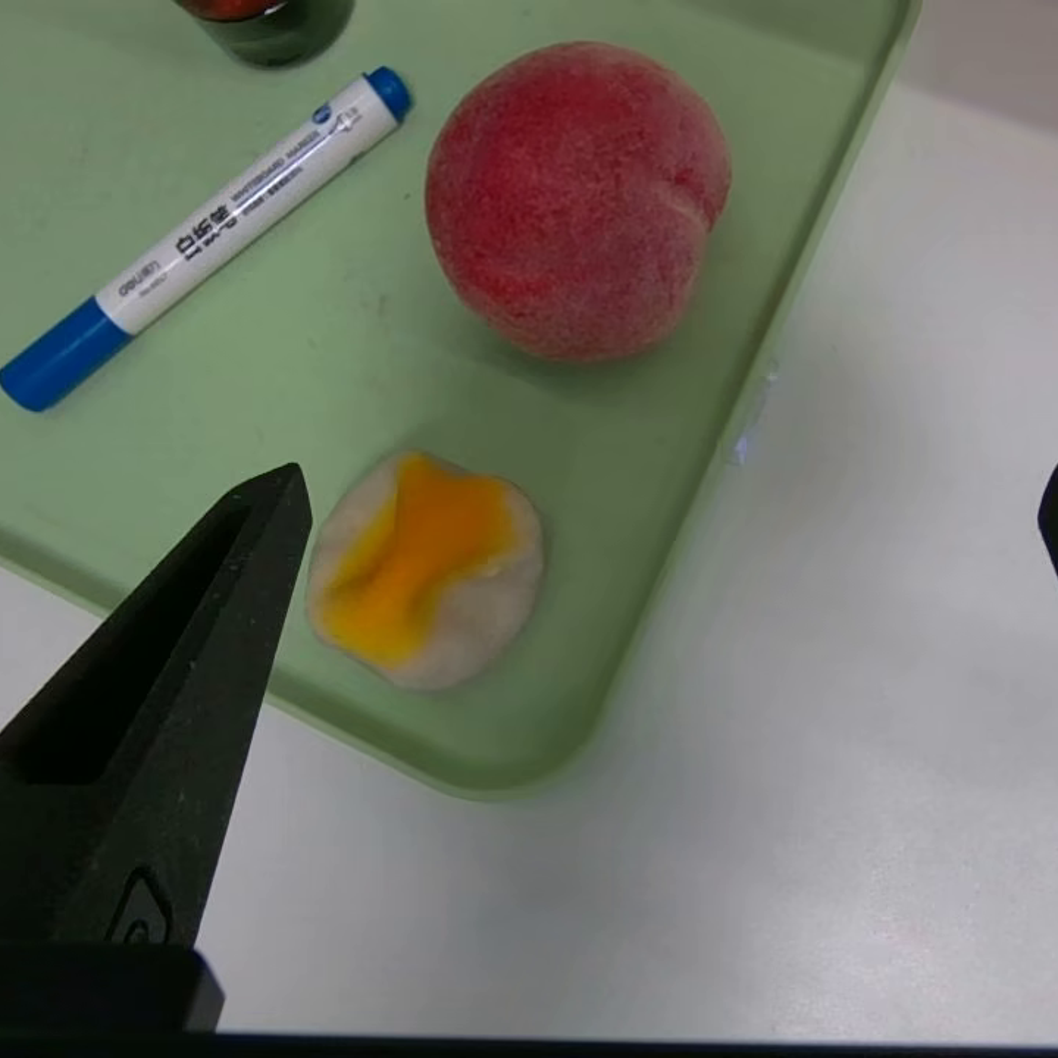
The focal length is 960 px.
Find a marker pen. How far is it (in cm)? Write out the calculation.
Location: (363, 112)
Endpoints: (10, 398), (401, 82)
Apparent span = √((401 − 10)² + (398 − 82)²) = 503 px
True span ≈ 14.5 cm
Distance = focal length × true span ÷ apparent span = 960 × 14.5 ÷ 503 = 27.7 cm
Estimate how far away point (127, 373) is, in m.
0.286
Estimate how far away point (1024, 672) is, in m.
0.245
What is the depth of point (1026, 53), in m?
0.258
